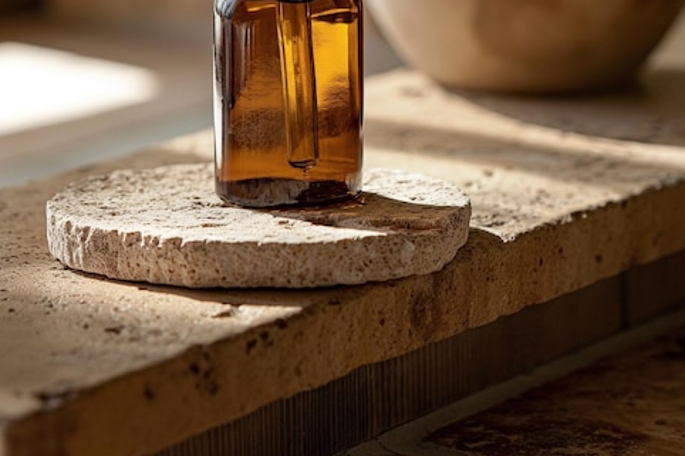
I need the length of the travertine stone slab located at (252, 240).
12.8 cm
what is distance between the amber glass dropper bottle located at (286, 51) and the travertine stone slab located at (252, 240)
6.4 cm
